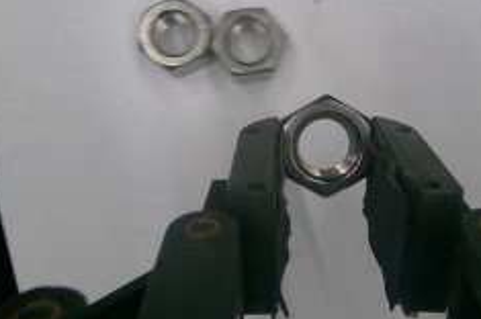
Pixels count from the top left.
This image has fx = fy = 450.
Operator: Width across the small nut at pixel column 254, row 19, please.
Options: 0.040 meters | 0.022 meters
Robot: 0.022 meters
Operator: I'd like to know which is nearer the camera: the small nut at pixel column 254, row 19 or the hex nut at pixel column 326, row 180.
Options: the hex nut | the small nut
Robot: the hex nut
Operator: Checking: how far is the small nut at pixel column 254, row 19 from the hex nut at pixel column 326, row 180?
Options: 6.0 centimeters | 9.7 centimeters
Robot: 6.0 centimeters
